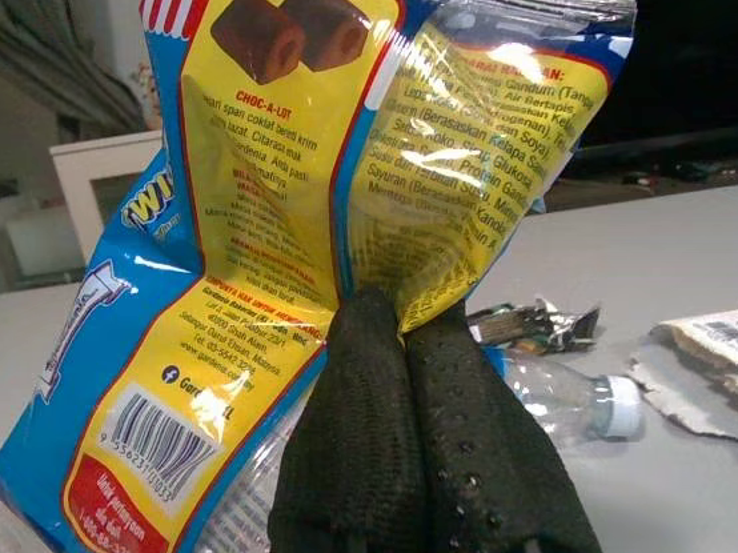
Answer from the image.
[request] Give the depth of pixel (458, 272) relative to the camera. Reply in plain English.
[reply] The camera is 8.7 cm from pixel (458, 272).
[request] Which would the camera see as farther away: pixel (437, 3) or pixel (207, 552)? Reply in plain English.
[reply] My answer is pixel (207, 552).
[request] Could you check which is nearer to the camera, pixel (92, 531) or the snack bag at (327, 199)? Reply in plain English.
[reply] Pretty sure it's the snack bag at (327, 199).
[request] is pixel (217, 269) further away than 28 cm from cam
[reply] No.
[request] Range to pixel (287, 359)? Reply in plain English.
[reply] Approximately 11.2 cm.
[request] What's the distance from my viewpoint to pixel (256, 352)? Reply in plain English.
[reply] About 11.4 cm from the camera.
[request] The snack bag at (327, 199) to pixel (217, 269), how far? Reply in plain English.
[reply] Roughly 4.0 cm in a straight line.
